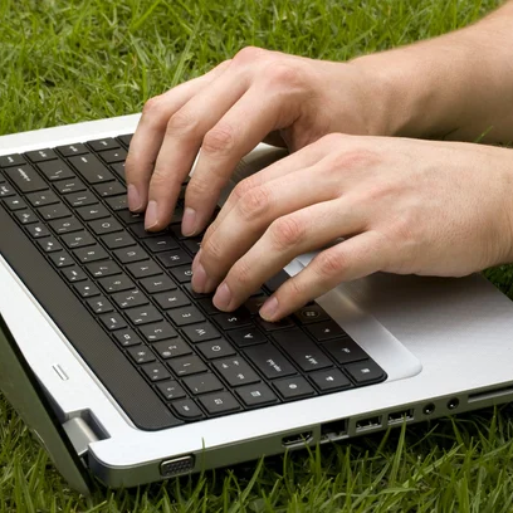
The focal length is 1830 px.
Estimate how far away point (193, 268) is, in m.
0.883
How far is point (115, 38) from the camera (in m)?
1.248
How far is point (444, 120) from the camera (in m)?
1.045
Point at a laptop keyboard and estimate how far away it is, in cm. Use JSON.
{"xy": [164, 293], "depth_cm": 87.9}
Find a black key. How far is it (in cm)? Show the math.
Pixel: (302, 350)
Endpoints: (275, 332), (331, 366)
Span in pixels = √((331 − 275)² + (366 − 332)²) = 66 px
Physical span ≈ 3.0 cm
Distance = focal length × physical span / span in pixels = 1830 × 3.0 / 66 = 83.2 cm
